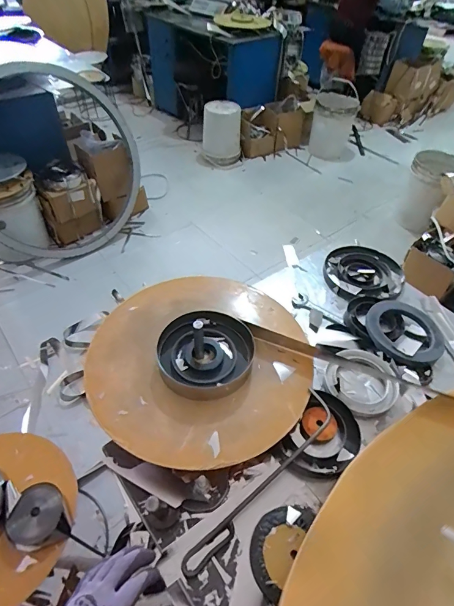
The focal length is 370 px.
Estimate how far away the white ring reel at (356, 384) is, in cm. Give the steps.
Edges: (337, 353), (394, 405)
Physical size ≈ 14.5 cm
Size in pixels = √((394 - 337)² + (405 - 353)²) = 77 px
Distance = focal length × physical size / size in pixels = 370 × 14.5 / 77 = 69.7 cm
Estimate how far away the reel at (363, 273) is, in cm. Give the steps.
Edges: (322, 272), (403, 272)
Physical size ≈ 19.9 cm
Size in pixels = 403 - 322 = 81 px
Distance = focal length × physical size / size in pixels = 370 × 19.9 / 81 = 90.9 cm
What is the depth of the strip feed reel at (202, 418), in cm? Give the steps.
Edges: (84, 373), (313, 373)
Physical size ≈ 40.8 cm
Size in pixels = 313 - 84 = 229 px
Distance = focal length × physical size / size in pixels = 370 × 40.8 / 229 = 65.9 cm
